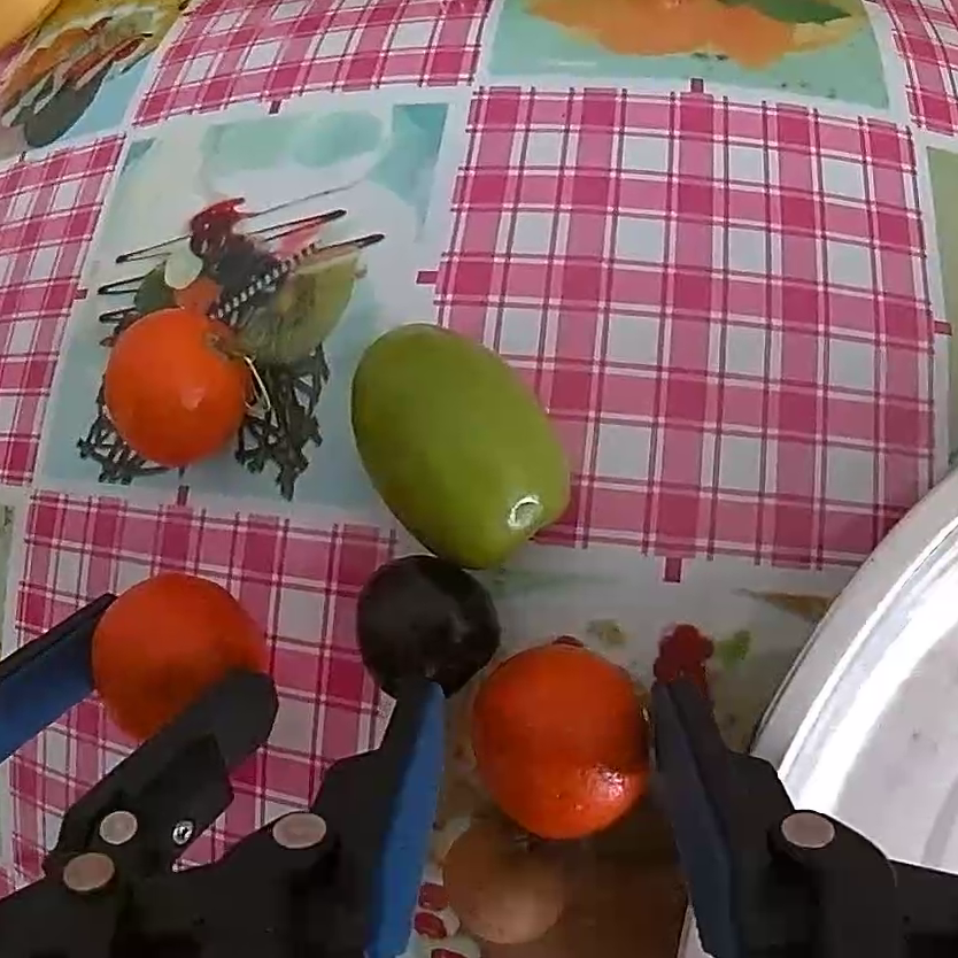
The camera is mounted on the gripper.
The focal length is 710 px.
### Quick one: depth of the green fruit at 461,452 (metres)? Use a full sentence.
Along the camera's viewing axis, the green fruit at 461,452 is 0.128 m out.

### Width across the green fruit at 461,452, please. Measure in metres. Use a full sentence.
From the image, the width of the green fruit at 461,452 is estimated at 0.035 m.

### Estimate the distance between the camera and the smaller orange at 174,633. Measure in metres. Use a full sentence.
The smaller orange at 174,633 sits 0.131 m from the camera.

